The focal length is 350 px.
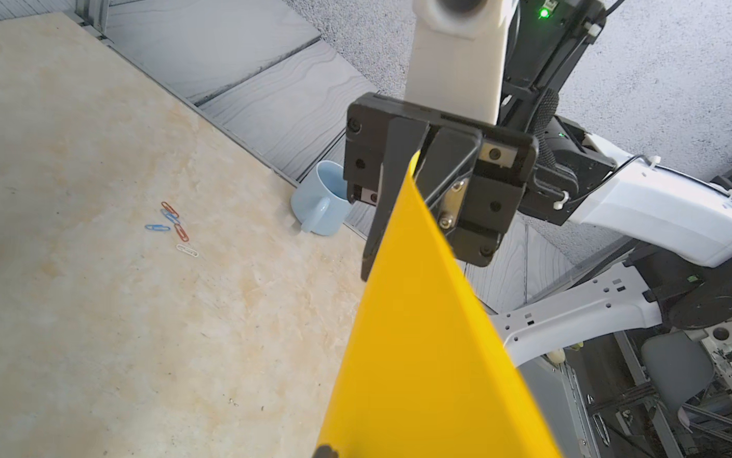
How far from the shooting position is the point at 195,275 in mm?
438

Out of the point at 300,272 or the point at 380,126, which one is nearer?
the point at 380,126

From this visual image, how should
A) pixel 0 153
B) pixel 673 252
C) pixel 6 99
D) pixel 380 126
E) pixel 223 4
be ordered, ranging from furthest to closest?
pixel 223 4 > pixel 6 99 > pixel 0 153 > pixel 673 252 > pixel 380 126

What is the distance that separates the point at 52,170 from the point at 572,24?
1.724 feet

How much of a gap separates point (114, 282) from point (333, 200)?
0.316 metres

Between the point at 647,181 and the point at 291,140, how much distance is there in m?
0.563

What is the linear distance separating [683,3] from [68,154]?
836 mm

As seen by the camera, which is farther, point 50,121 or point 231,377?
point 50,121

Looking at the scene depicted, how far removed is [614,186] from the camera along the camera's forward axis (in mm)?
284

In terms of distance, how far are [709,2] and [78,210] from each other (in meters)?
0.852

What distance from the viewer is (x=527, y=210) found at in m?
0.276

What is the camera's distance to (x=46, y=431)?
0.274 m

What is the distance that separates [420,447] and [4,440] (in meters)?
0.371

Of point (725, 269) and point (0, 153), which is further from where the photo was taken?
point (0, 153)

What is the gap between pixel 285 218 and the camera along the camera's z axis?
60.4 cm

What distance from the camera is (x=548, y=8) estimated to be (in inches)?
7.78

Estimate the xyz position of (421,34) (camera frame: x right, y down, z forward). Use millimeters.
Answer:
(24, -78, 159)

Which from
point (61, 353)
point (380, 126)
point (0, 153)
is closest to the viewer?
point (380, 126)

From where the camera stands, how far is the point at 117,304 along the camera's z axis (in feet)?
1.192

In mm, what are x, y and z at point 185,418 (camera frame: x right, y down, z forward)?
(-182, 180, 336)

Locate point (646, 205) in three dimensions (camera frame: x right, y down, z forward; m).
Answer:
(0.239, -0.018, 0.300)

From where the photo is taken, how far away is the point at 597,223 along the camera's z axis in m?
0.309

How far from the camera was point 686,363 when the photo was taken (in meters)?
1.465
